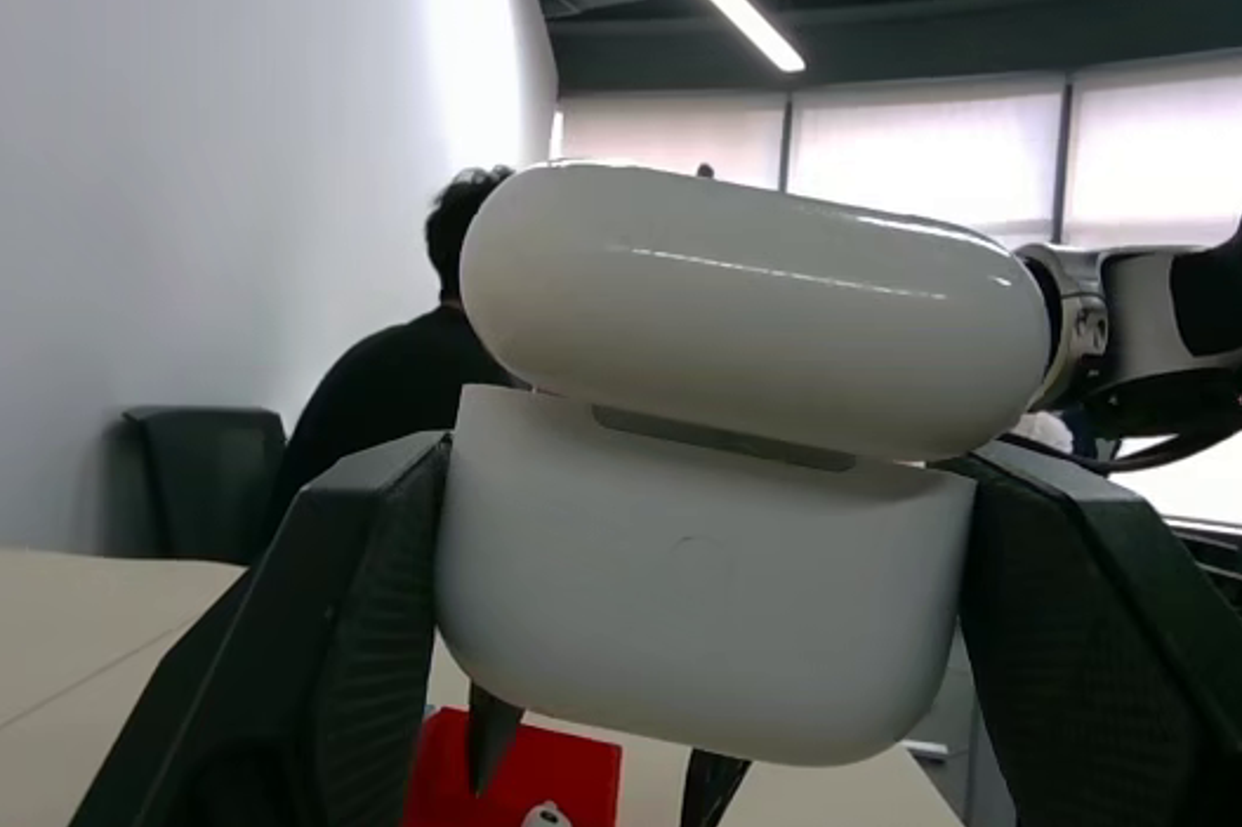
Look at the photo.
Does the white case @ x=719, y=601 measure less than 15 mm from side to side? no
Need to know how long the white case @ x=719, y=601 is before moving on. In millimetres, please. Probably 48 mm.
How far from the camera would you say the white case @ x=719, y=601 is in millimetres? The depth is 84 mm.
